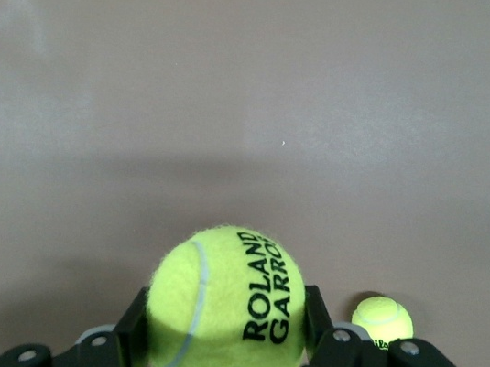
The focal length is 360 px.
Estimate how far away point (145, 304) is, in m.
0.14
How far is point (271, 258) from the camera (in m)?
0.14
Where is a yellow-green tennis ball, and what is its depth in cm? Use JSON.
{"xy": [225, 298], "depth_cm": 11.7}
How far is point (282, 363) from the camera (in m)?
0.12
